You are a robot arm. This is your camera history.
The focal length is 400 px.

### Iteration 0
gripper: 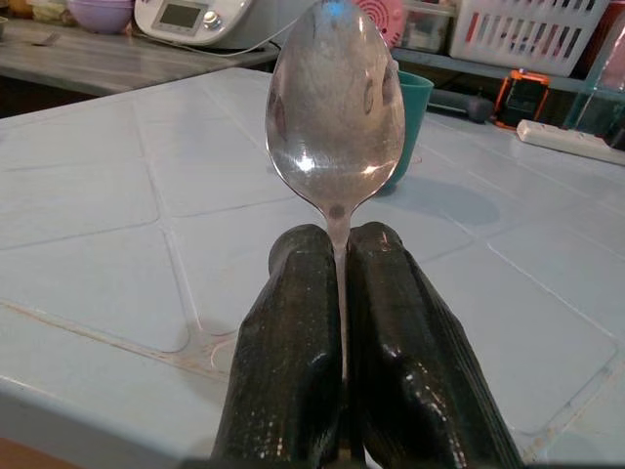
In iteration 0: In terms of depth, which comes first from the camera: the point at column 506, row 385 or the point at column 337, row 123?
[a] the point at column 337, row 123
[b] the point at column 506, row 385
a
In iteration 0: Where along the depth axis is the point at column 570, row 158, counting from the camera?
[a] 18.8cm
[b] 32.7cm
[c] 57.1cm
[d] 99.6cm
c

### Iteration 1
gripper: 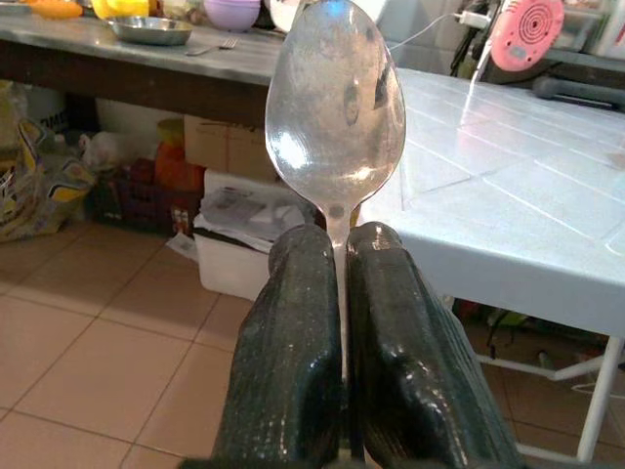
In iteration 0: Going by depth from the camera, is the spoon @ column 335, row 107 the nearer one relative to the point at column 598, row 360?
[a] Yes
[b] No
a

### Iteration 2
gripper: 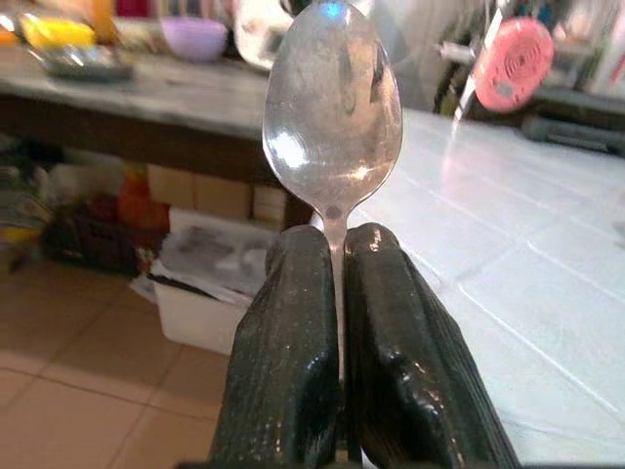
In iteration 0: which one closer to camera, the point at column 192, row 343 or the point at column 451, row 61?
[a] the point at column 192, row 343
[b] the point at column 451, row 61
a
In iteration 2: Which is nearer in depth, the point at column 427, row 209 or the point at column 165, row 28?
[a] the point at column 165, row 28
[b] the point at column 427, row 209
b
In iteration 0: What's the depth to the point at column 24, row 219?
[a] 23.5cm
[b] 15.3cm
a
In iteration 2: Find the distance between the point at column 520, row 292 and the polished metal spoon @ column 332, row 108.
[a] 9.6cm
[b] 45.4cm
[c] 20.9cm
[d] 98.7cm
c
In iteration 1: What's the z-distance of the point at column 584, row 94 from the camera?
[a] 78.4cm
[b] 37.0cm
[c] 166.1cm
a
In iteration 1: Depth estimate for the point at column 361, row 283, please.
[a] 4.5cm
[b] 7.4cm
b
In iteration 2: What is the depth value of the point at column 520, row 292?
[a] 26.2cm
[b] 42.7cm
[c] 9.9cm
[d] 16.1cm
a
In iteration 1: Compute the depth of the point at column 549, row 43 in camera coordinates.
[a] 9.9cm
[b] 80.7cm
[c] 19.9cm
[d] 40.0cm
b
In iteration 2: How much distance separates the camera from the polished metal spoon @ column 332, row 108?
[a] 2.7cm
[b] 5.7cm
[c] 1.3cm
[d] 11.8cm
d
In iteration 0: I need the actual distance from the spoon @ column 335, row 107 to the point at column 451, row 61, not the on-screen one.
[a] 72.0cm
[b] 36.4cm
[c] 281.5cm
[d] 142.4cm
a
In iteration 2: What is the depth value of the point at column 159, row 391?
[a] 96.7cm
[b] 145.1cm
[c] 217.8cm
a
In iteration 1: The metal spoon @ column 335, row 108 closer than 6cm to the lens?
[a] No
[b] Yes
a
